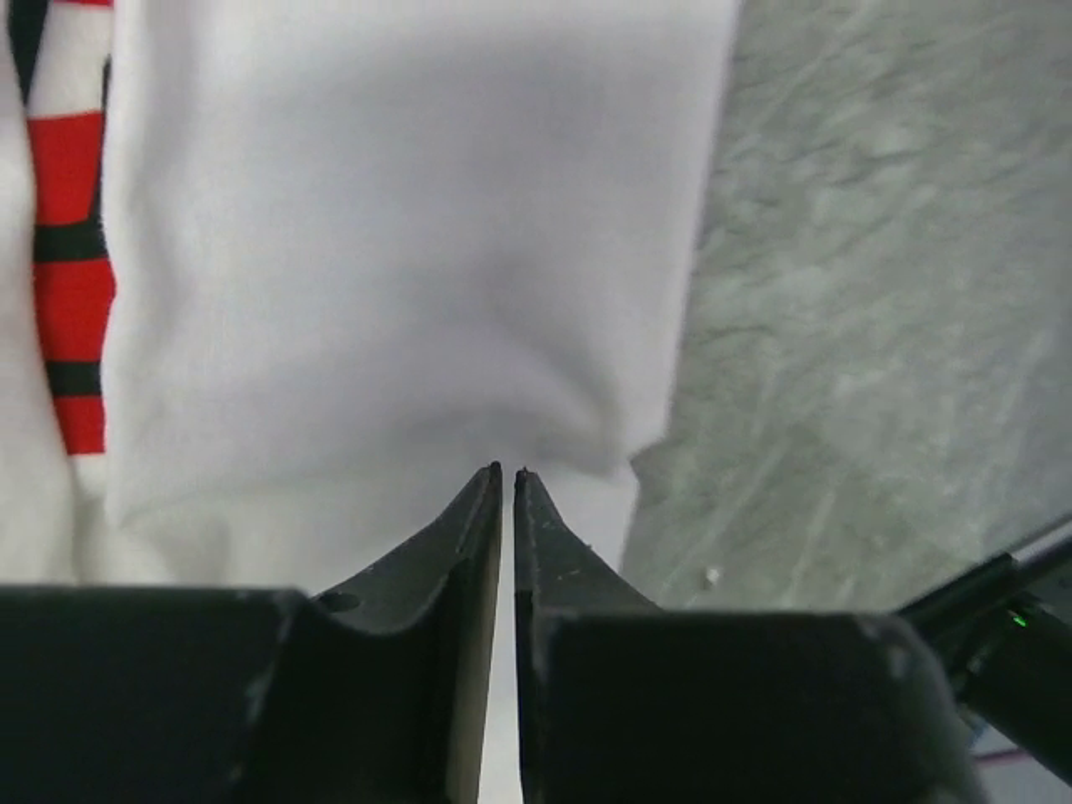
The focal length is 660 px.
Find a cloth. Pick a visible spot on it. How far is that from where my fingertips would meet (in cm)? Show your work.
Where the fingertips would meet: at (507, 484), depth ~ 14.9 cm
Cloth: at (399, 225), depth ~ 13.7 cm
Forward = object depth - fingertip depth = 13.7 - 14.9 = -1.2 cm
Right of the fingertips ~ -2.2 cm
Down from the fingertips ~ -5.6 cm
Straight-line distance = sqrt(forward**2 + right**2 + down**2) = sqrt((-1.2)**2 + (-2.2)**2 + (-5.6)**2) = 6.1 cm
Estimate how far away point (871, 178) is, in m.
0.193
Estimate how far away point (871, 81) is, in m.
0.179
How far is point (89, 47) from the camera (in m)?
0.107
